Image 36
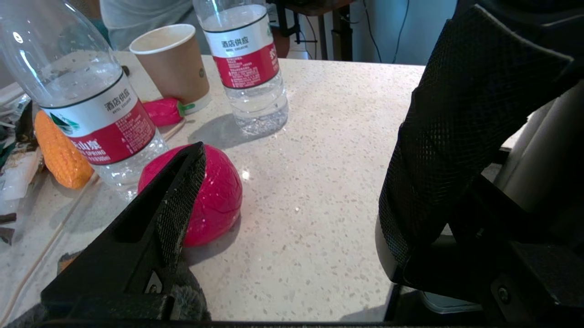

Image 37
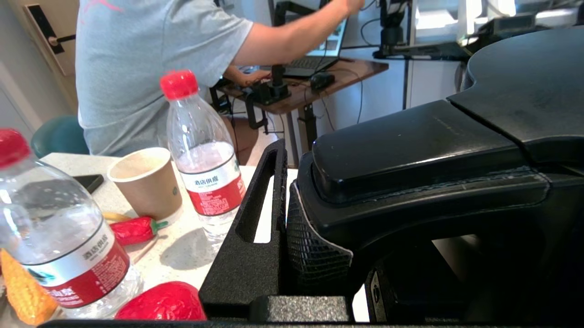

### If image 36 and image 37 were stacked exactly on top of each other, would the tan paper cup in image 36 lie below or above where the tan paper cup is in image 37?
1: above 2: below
1

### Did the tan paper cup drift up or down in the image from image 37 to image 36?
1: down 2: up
2

